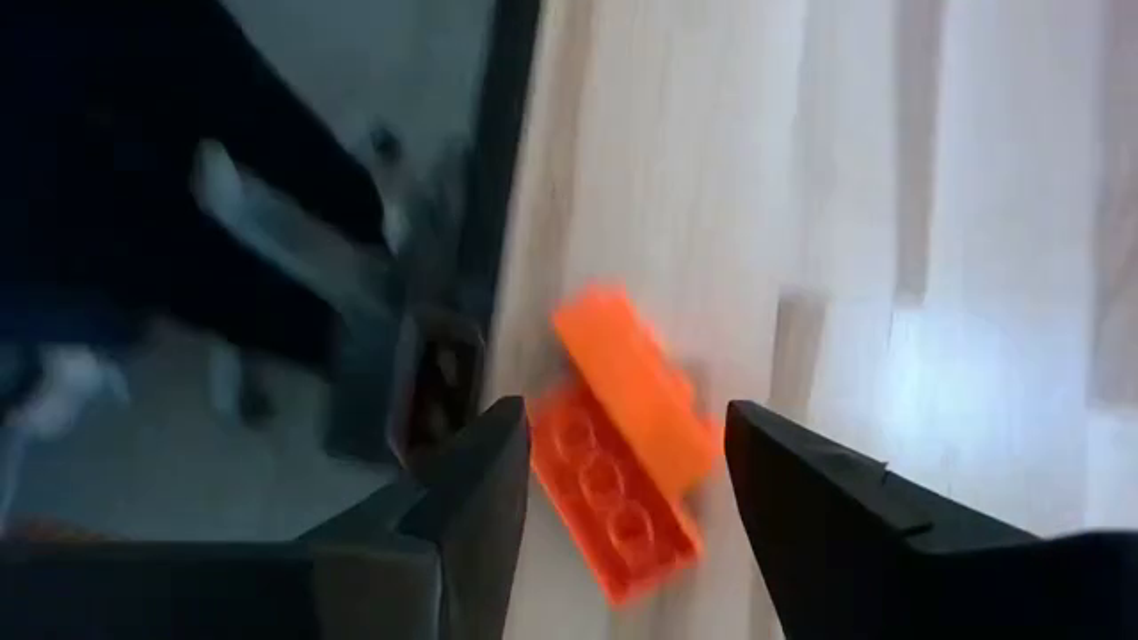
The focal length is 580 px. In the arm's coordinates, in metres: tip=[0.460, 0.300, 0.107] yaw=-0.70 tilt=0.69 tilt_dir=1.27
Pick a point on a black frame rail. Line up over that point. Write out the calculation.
Black frame rail: at (480, 212)
Going straight down, the gripper lands at: (680, 443)
Gap right in the image ≈ -0.079 m
Gap up in the image ≈ 0.095 m
Image right, in the arm's axes = (cos(yaw), sin(yaw)) = (cos(-0.70), sin(-0.70)) = (0.765, -0.644)
Image up, in the arm's axes = (-sin(yaw), cos(yaw)) = (0.644, 0.765)
Move = gap right × image right + gap up × image up = -0.079 × (0.765, -0.644) + 0.095 × (0.644, 0.765) = (0.001, 0.124) m
New position = tip + move = (0.460, 0.300) + (0.001, 0.124) = (0.461, 0.424) m
Length of the move = √(0.001² + 0.124²) = 0.124 m
Already lined up (within 0.02 m)? 0.124 ≥ 0.02, so no
